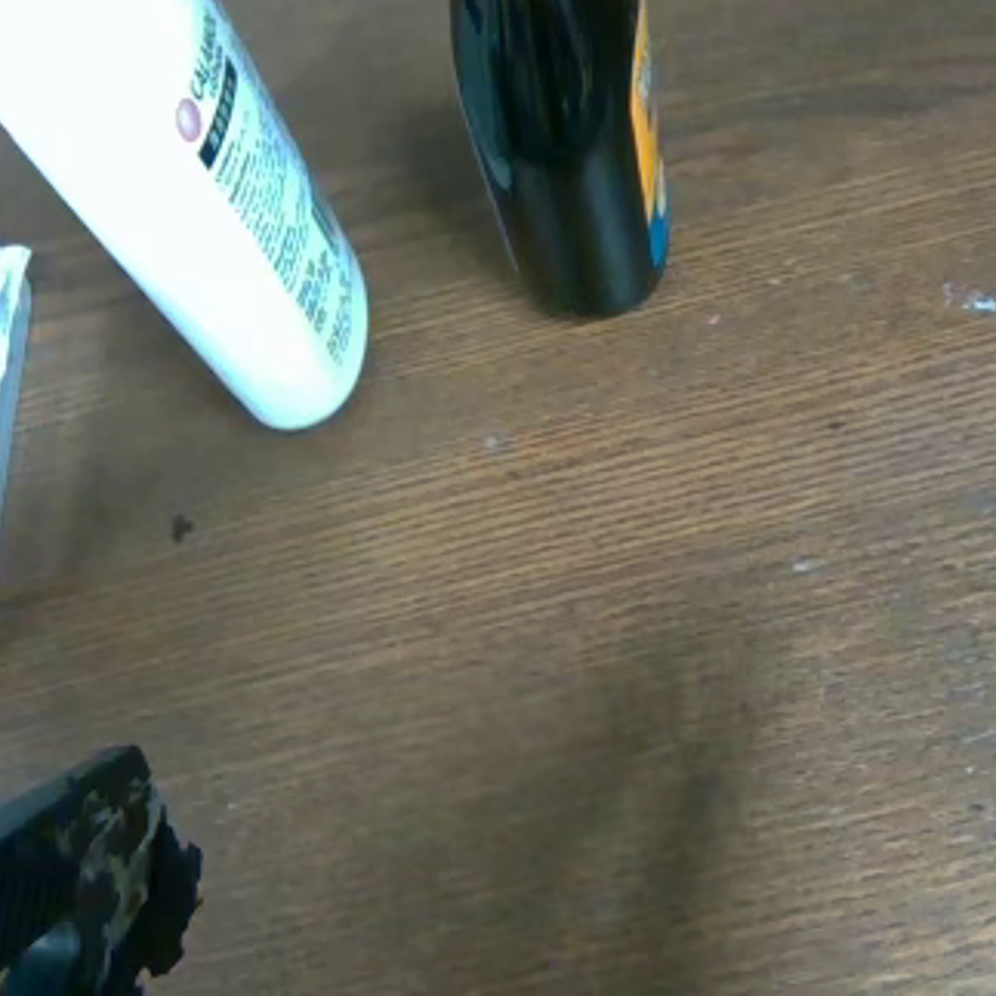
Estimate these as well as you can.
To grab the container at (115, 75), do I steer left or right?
Left
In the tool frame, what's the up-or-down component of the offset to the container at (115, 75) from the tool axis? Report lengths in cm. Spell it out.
Six centimetres up
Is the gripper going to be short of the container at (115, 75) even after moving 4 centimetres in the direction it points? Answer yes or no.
Yes
